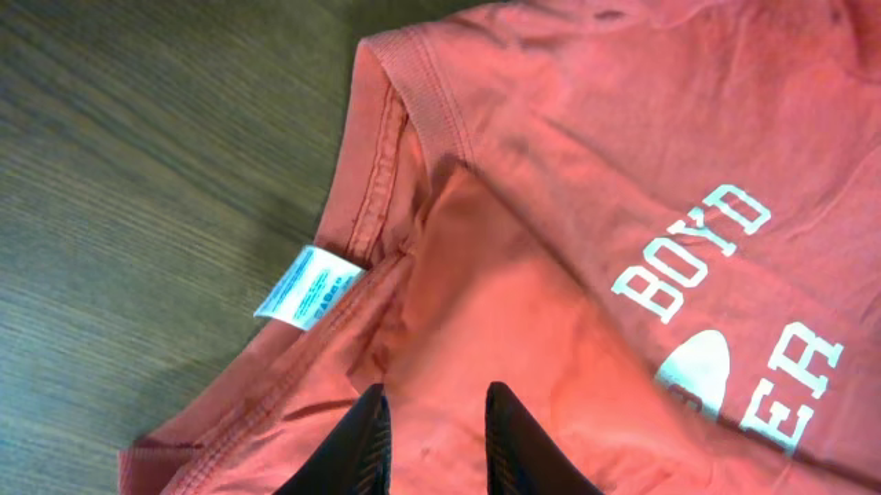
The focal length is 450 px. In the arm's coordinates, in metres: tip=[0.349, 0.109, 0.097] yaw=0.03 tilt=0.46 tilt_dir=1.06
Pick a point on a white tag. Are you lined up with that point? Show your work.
White tag: pixel (320, 277)
Spot straight below the gripper: (379, 309)
Offset right in the image ≈ -0.025 m
Offset up in the image ≈ 0.015 m
Image right, in the arm's axes = (cos(yaw), sin(yaw)) = (cos(0.03), sin(0.03)) = (1.000, 0.030)
Image up, in the arm's axes = (-sin(yaw), cos(yaw)) = (-0.030, 1.000)
Move = offset right × image right + offset up × image up = -0.025 × (1.000, 0.030) + 0.015 × (-0.030, 1.000) = (-0.025, 0.014) m
Target = tip + move = (0.349, 0.109) + (-0.025, 0.014) = (0.324, 0.123) m
Distance to move = √((-0.025)² + 0.014²) = 0.029 m
Lined up (within 0.02 m)? 0.029 ≥ 0.02, so no
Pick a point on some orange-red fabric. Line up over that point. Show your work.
Orange-red fabric: pixel (558, 123)
Spot straight below the gripper: (379, 309)
Offset right in the image ≈ 0.086 m
Offset up in the image ≈ 0.086 m
Image right, in the arm's axes = (cos(yaw), sin(yaw)) = (cos(0.03), sin(0.03)) = (1.000, 0.030)
Image up, in the arm's axes = (-sin(yaw), cos(yaw)) = (-0.030, 1.000)
Move = offset right × image right + offset up × image up = 0.086 × (1.000, 0.030) + 0.086 × (-0.030, 1.000) = (0.083, 0.089) m
Target = tip + move = (0.349, 0.109) + (0.083, 0.089) = (0.432, 0.198) m
Distance to move = √(0.083² + 0.089²) = 0.122 m
Lined up to begin with (within 0.02 m)? 0.122 ≥ 0.02, so no
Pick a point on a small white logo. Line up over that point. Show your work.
Small white logo: pixel (695, 369)
Spot straight below the gripper: (379, 309)
Offset right in the image ≈ 0.176 m
Offset up in the image ≈ -0.042 m
Image right, in the arm's axes = (cos(yaw), sin(yaw)) = (cos(0.03), sin(0.03)) = (1.000, 0.030)
Image up, in the arm's axes = (-sin(yaw), cos(yaw)) = (-0.030, 1.000)
Move = offset right × image right + offset up × image up = 0.176 × (1.000, 0.030) + (-0.042) × (-0.030, 1.000) = (0.177, -0.037) m
Target = tip + move = (0.349, 0.109) + (0.177, -0.037) = (0.526, 0.072) m
Distance to move = √(0.177² + (-0.037)²) = 0.181 m
Lined up to begin with (within 0.02 m)? 0.181 ≥ 0.02, so no
